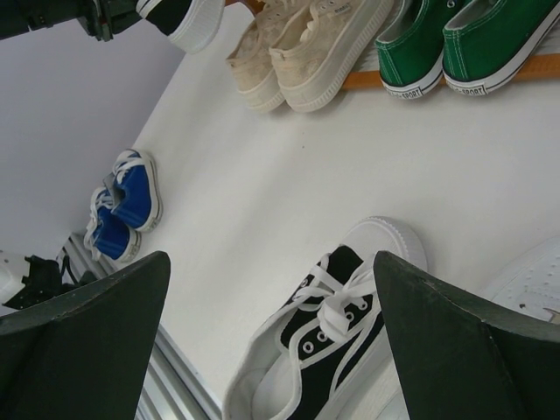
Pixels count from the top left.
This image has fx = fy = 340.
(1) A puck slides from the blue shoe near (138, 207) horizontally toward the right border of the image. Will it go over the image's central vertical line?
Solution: yes
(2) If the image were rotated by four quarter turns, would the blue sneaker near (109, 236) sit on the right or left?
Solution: left
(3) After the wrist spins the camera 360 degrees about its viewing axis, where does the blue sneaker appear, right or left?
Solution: left
